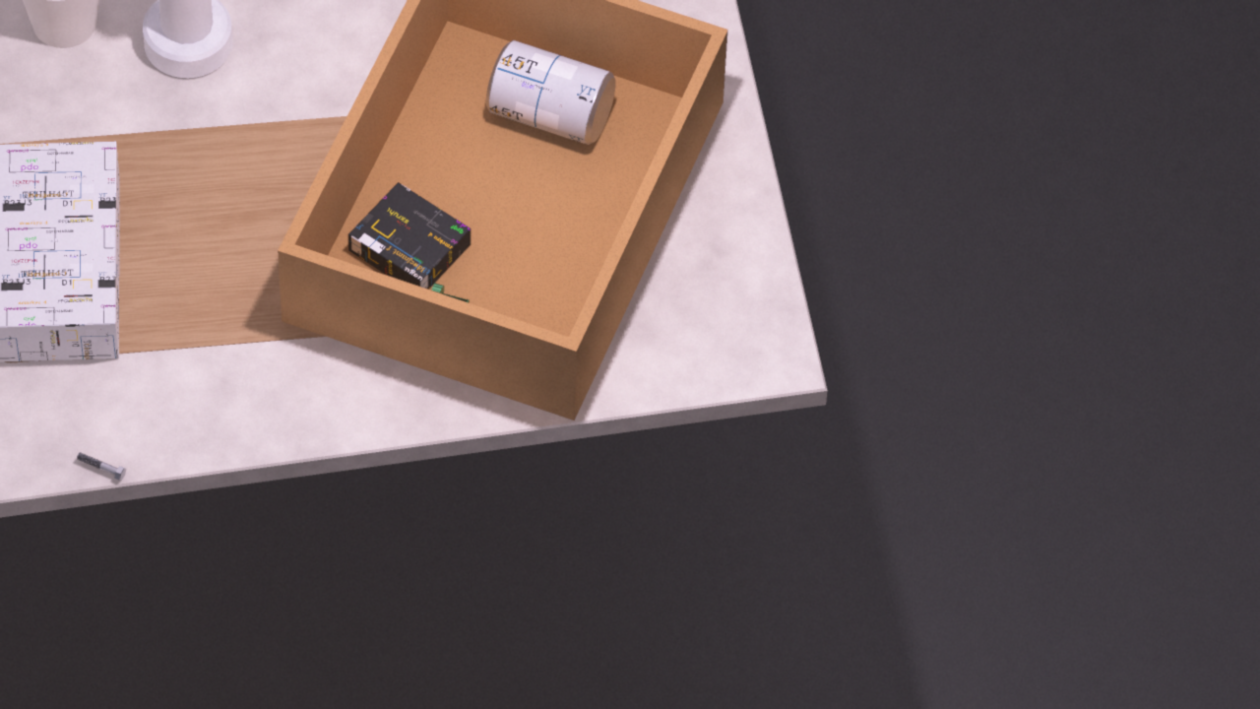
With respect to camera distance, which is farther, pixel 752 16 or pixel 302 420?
pixel 752 16

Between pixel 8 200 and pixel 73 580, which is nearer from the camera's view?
pixel 8 200

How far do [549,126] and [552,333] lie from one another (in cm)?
30.5

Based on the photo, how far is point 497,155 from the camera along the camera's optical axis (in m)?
5.112

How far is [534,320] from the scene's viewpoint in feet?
16.429

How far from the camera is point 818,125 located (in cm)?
588.6

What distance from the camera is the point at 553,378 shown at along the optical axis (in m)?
4.903

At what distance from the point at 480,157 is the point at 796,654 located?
0.721 m

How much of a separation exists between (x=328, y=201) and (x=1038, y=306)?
1077mm

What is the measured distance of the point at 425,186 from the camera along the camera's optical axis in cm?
509.0

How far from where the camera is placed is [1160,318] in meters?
5.754

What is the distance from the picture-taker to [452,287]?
5026 mm

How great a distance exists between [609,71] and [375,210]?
294mm

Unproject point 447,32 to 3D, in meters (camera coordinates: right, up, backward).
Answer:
(-0.181, 0.318, -5.192)

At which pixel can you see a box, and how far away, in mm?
(409,238), 5021 mm

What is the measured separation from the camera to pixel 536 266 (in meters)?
5.042

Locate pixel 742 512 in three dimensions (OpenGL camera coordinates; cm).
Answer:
(12.0, -16.9, -560.5)

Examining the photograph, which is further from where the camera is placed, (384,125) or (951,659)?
(951,659)
